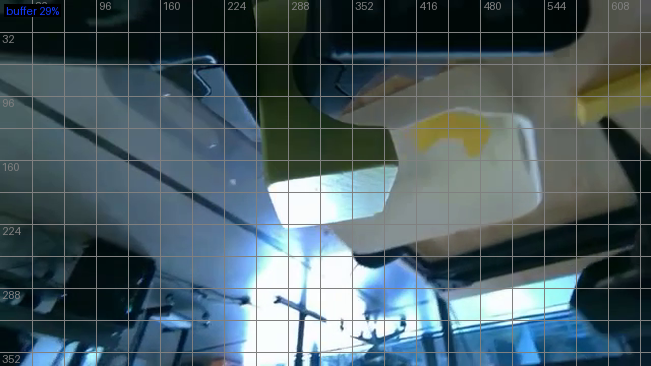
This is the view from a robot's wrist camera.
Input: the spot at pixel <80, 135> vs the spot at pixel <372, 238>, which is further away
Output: spot at pixel <80, 135>
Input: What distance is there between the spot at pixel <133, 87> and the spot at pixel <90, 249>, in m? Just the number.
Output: 2.60
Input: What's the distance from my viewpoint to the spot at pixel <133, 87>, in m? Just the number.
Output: 0.23
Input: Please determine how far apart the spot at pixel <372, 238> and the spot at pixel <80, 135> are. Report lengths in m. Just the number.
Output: 1.76
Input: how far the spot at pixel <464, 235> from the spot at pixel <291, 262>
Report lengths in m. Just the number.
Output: 2.12
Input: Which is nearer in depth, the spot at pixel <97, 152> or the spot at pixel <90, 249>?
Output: spot at pixel <97, 152>
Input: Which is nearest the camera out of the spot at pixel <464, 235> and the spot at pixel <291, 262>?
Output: spot at pixel <464, 235>
